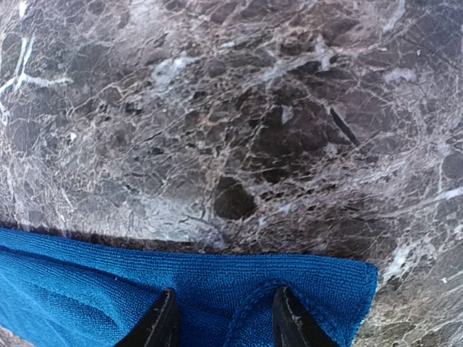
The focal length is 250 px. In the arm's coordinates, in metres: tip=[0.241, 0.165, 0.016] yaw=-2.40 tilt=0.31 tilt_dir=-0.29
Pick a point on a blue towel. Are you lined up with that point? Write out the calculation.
Blue towel: pixel (71, 293)
Where the gripper would land: (225, 299)
Gap right in the picture ≈ -0.083 m
Gap up in the picture ≈ -0.014 m (measured in the arm's xy plane; from this camera angle, the point appears above the landing spot)
Picture right, in the arm's axes = (cos(yaw), sin(yaw)) = (cos(-2.40), sin(-2.40)) = (-0.737, -0.675)
Picture up, in the arm's axes = (-sin(yaw), cos(yaw)) = (0.675, -0.737)
Move = gap right × picture right + gap up × picture up = -0.083 × (-0.737, -0.675) + (-0.014) × (0.675, -0.737) = (0.052, 0.066) m
Target = tip + move = (0.241, 0.165) + (0.052, 0.066) = (0.293, 0.231) m
Length of the move = √(0.052² + 0.066²) = 0.084 m
Lined up (within 0.02 m)? 0.084 ≥ 0.02, so no
